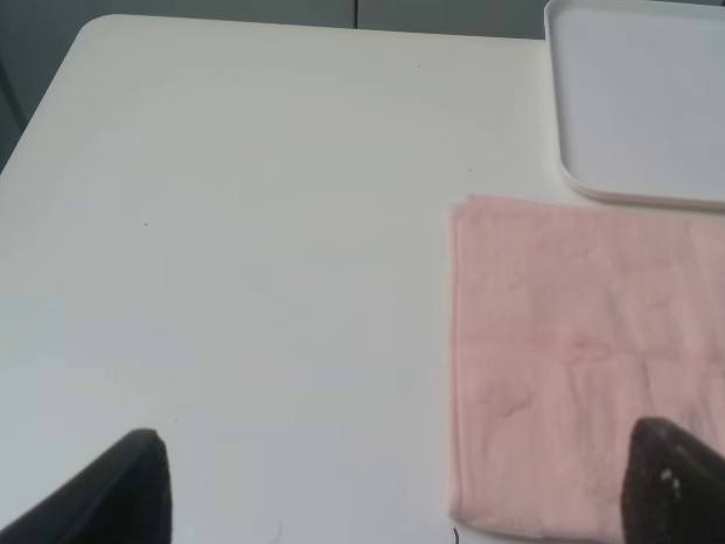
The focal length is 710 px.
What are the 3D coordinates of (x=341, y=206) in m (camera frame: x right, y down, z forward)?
(-0.014, -0.043, 0.465)

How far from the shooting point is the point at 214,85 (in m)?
0.538

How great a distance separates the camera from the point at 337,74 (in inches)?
21.84

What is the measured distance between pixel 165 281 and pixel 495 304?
19.4 cm

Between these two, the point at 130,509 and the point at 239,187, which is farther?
the point at 239,187

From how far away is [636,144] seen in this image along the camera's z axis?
0.517 m

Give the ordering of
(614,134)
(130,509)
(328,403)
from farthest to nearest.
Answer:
(614,134)
(328,403)
(130,509)

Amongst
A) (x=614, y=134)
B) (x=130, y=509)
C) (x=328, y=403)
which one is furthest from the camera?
(x=614, y=134)

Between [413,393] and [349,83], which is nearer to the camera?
[413,393]

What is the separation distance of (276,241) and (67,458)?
0.170 metres

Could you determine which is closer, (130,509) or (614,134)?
(130,509)

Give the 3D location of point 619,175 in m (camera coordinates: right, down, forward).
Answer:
(0.178, -0.067, 0.495)

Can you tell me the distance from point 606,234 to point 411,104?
175 mm

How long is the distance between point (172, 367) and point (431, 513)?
0.155 meters

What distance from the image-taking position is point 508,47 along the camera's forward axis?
588mm

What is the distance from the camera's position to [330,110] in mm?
527

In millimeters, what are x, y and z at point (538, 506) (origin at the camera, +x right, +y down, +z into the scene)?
(83, 111, 339)

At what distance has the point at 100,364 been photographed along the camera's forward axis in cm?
38.0

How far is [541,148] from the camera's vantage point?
510mm

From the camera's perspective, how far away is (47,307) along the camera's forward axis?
402 millimetres

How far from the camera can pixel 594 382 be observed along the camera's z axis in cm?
38.4

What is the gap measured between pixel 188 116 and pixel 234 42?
9.7cm

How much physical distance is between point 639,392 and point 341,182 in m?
0.226
